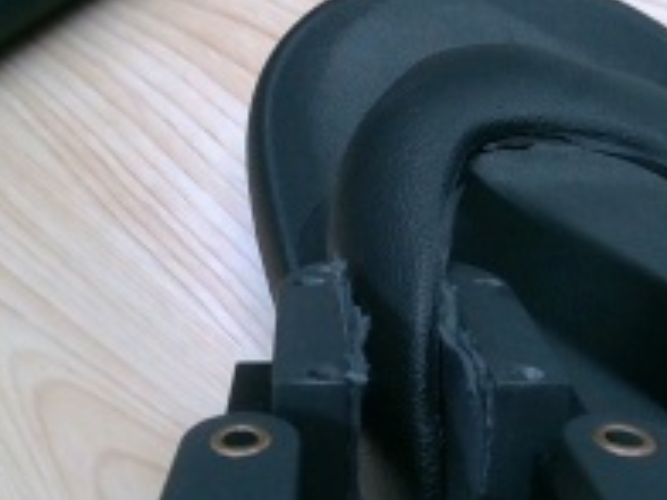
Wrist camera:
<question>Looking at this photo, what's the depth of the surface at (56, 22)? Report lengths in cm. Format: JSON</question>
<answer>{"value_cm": 28.4}</answer>
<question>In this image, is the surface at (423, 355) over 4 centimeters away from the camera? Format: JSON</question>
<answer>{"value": true}</answer>
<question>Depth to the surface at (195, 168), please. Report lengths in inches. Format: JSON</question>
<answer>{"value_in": 8.9}</answer>
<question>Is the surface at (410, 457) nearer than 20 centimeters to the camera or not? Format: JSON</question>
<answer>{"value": true}</answer>
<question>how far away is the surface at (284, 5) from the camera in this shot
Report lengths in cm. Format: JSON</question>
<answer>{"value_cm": 26.2}</answer>
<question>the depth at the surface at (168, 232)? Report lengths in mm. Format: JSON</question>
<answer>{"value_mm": 216}</answer>
